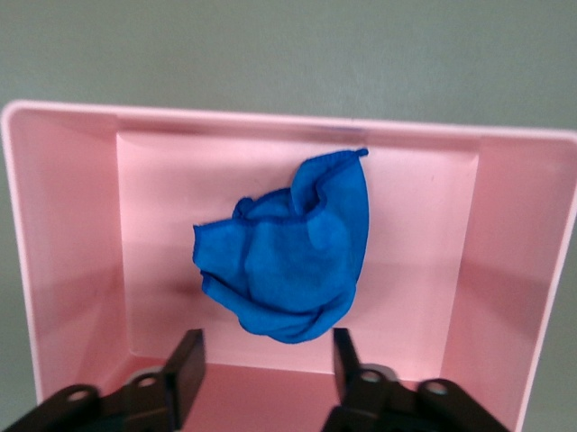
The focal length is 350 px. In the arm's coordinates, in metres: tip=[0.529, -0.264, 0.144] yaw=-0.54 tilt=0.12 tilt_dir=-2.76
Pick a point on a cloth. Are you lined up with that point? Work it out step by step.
Cloth: at (281, 263)
Going straight down, the gripper lands at: (283, 270)
Gap right in the image ≈ -0.002 m
Gap up in the image ≈ 0.005 m
Image right, in the arm's axes = (cos(yaw), sin(yaw)) = (cos(-0.54), sin(-0.54)) = (0.858, -0.514)
Image up, in the arm's axes = (-sin(yaw), cos(yaw)) = (0.514, 0.858)
Move = gap right * image right + gap up * image up = -0.002 * (0.858, -0.514) + 0.005 * (0.514, 0.858) = (0.001, 0.005) m
Goal = tip + move = (0.529, -0.264) + (0.001, 0.005) = (0.530, -0.259) m
Distance to move = sqrt(0.001^2 + 0.005^2) = 0.005 m
Lined up (within 0.02 m)? 0.005 < 0.02, so yes
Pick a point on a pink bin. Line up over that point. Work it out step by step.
Pink bin: at (113, 184)
Going straight down, the gripper lands at: (283, 270)
Gap right in the image ≈ -0.146 m
Gap up in the image ≈ 0.061 m
Image right, in the arm's axes = (cos(yaw), sin(yaw)) = (cos(-0.54), sin(-0.54)) = (0.858, -0.514)
Image up, in the arm's axes = (-sin(yaw), cos(yaw)) = (0.514, 0.858)
Move = gap right * image right + gap up * image up = -0.146 * (0.858, -0.514) + 0.061 * (0.514, 0.858) = (-0.094, 0.127) m
Goal = tip + move = (0.529, -0.264) + (-0.094, 0.127) = (0.435, -0.137) m
Distance to move = sqrt((-0.094)^2 + 0.127^2) = 0.158 m
Lined up already (within 0.02 m)? 0.158 >= 0.02, so no
